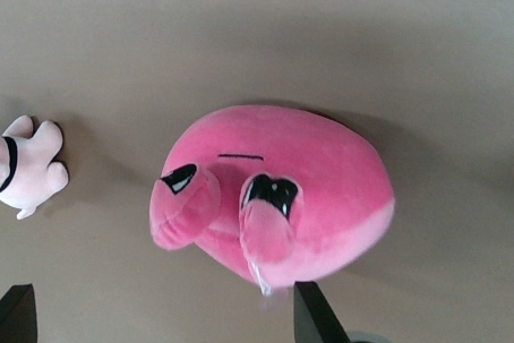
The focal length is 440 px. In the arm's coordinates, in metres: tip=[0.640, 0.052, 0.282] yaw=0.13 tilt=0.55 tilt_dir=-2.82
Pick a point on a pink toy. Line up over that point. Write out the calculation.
Pink toy: at (282, 197)
Where the gripper would land: (268, 200)
Error right in the picture ≈ 0.005 m
Error up in the picture ≈ -0.001 m
Picture right, in the arm's axes = (cos(yaw), sin(yaw)) = (cos(0.13), sin(0.13)) = (0.992, 0.130)
Picture up, in the arm's axes = (-sin(yaw), cos(yaw)) = (-0.130, 0.992)
Move = error right × picture right + error up × picture up = 0.005 × (0.992, 0.130) + (-0.001) × (-0.130, 0.992) = (0.005, 0.000) m
New position = tip + move = (0.640, 0.052) + (0.005, 0.000) = (0.645, 0.052) m
Distance to move = √(0.005² + 0.000²) = 0.005 m
Lined up before the move (within 0.02 m)? 0.005 < 0.02, so yes
